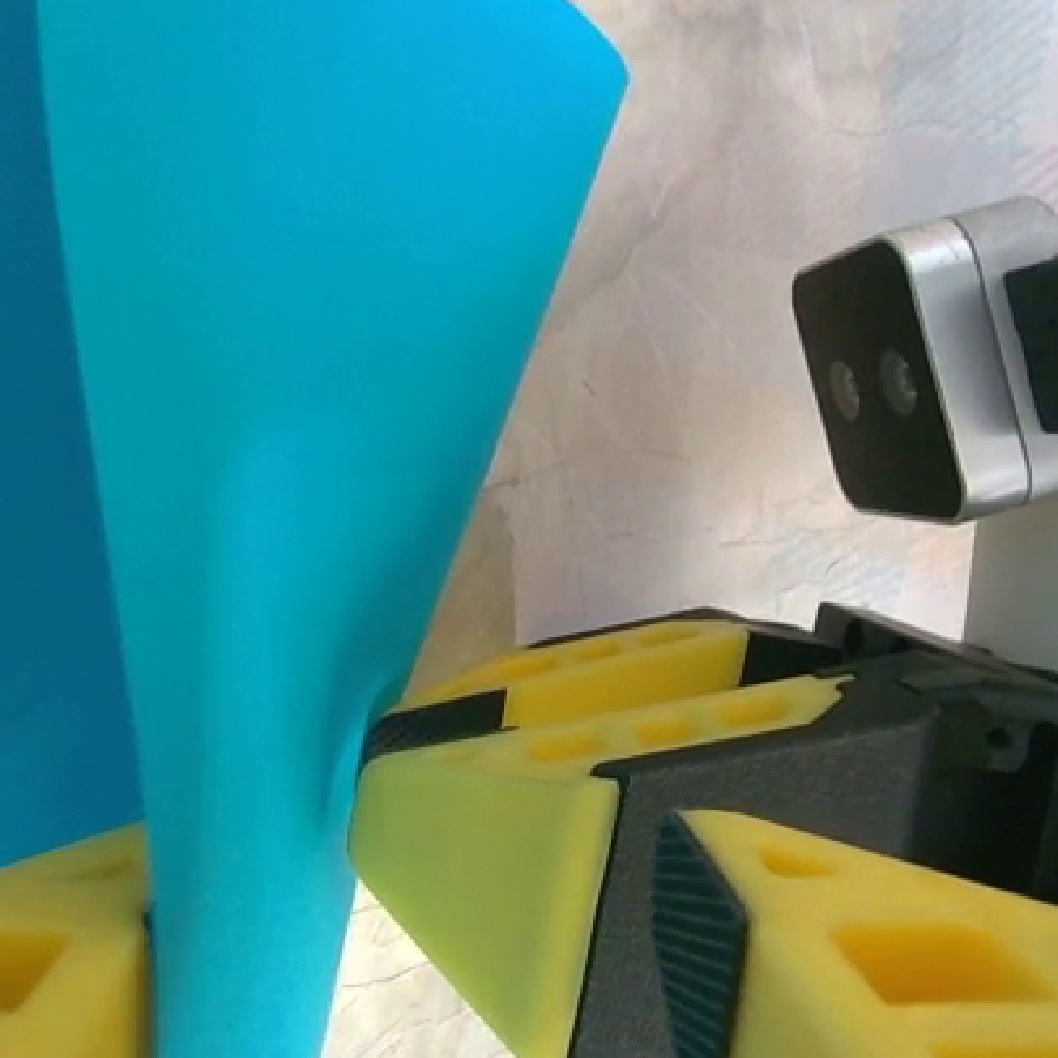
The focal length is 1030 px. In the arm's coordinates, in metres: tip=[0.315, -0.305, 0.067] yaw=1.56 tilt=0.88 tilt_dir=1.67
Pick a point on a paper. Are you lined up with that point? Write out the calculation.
Paper: pixel (270, 367)
Going straight down, the gripper lands at: (215, 732)
Error right in the picture ~ 0.021 m
Error up in the picture ~ 0.035 m
Picture right, in the arm's axes = (cos(yaw), sin(yaw)) = (cos(1.56), sin(1.56)) = (0.011, 1.000)
Picture up, in the arm's axes = (-sin(yaw), cos(yaw)) = (-1.000, 0.011)
Move = error right * picture right + error up * picture up = 0.021 * (0.011, 1.000) + 0.035 * (-1.000, 0.011) = (-0.035, 0.021) m
New position = tip + move = (0.315, -0.305) + (-0.035, 0.021) = (0.280, -0.284) m
Distance to move = sqrt((-0.035)**2 + 0.021**2) = 0.041 m
Lined up (within 0.02 m)? 0.041 >= 0.02, so no
